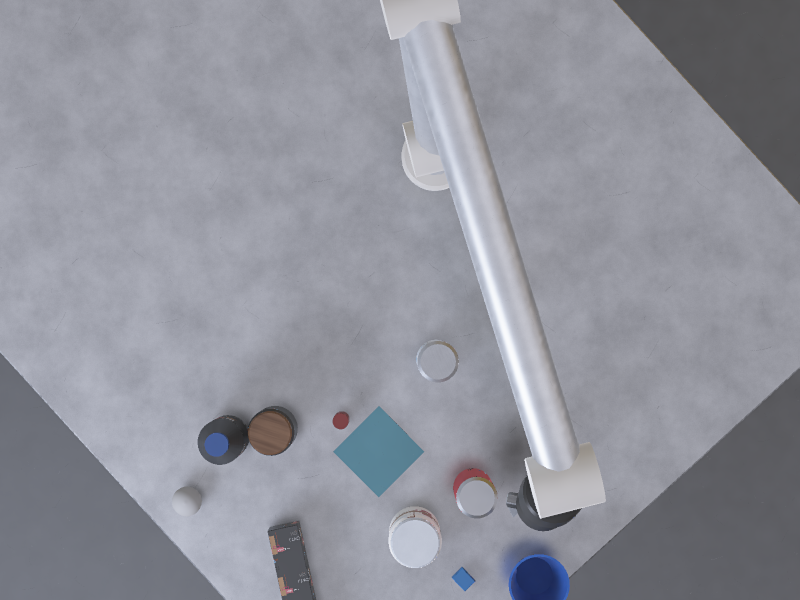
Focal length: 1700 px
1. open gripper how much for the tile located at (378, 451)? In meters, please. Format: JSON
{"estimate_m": 0.09}
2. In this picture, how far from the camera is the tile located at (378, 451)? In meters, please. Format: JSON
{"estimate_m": 2.30}
